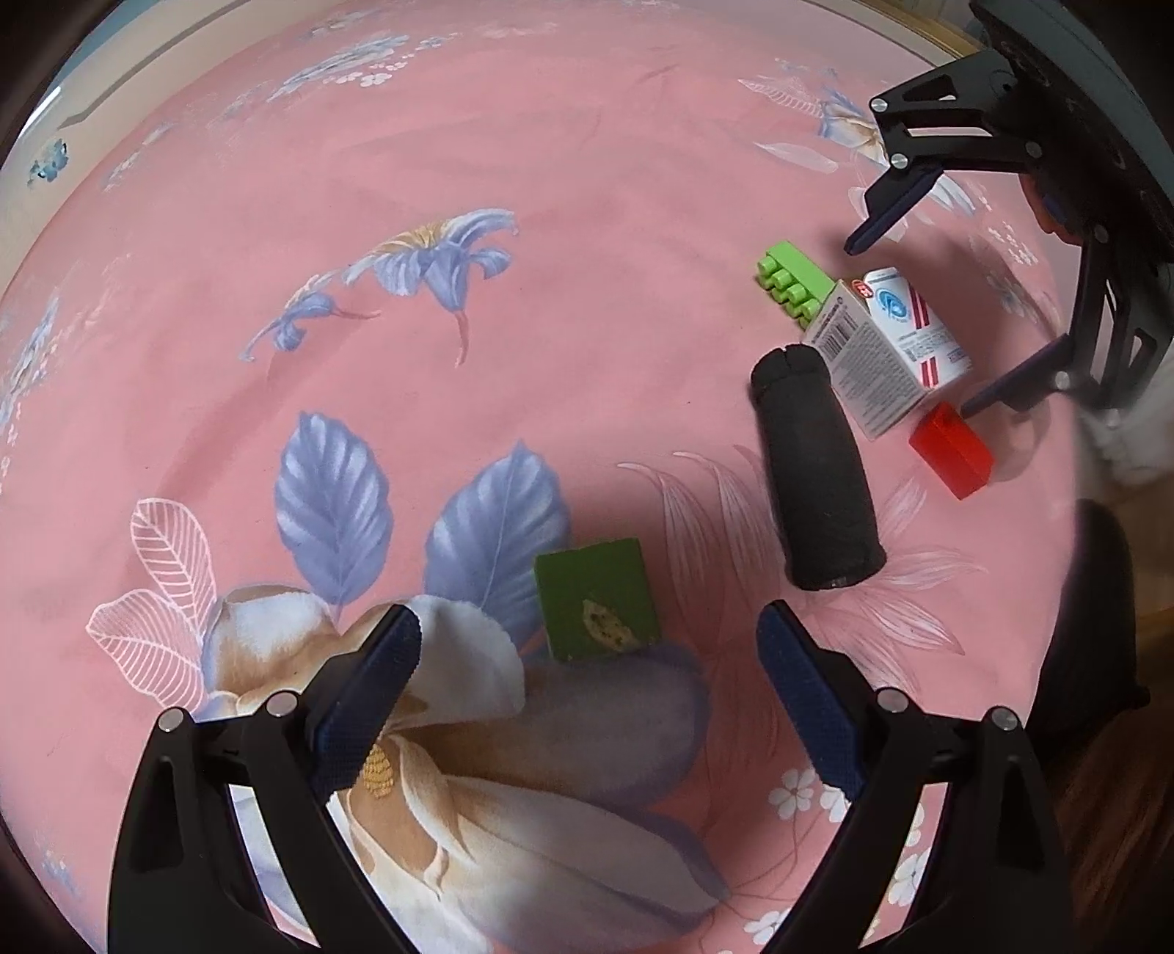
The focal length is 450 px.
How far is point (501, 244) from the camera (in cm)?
18.0
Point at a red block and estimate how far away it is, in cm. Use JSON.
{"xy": [943, 439], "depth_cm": 14.8}
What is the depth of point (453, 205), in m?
0.19
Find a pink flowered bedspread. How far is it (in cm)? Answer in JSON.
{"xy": [409, 310], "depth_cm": 16.4}
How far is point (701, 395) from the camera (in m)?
0.17
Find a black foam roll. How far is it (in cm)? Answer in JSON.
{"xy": [825, 514], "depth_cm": 12.6}
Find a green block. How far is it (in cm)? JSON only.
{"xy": [593, 591], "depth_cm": 11.4}
